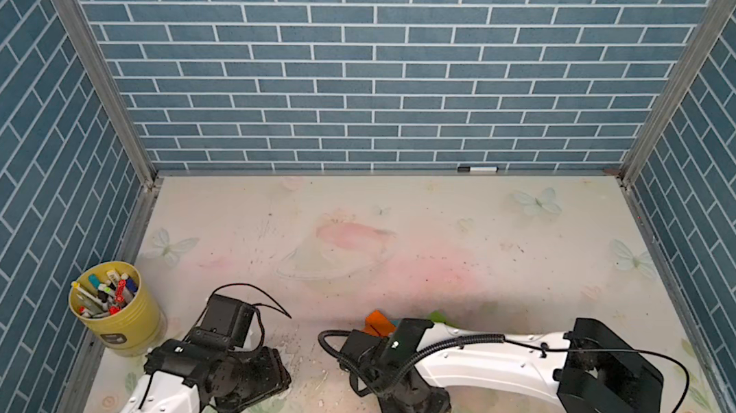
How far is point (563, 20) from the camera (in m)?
0.97
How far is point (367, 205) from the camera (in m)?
1.18
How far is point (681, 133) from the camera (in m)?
1.08
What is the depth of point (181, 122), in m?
1.15
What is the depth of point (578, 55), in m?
1.02
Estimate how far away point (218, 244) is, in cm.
110.3
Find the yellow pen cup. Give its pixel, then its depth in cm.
(112, 300), 90.0 cm
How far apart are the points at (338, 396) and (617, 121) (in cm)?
87.1
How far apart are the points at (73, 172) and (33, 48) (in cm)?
23.0
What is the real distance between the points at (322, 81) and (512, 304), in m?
0.61
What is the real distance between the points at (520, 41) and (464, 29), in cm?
11.6
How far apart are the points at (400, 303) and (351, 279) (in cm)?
11.4
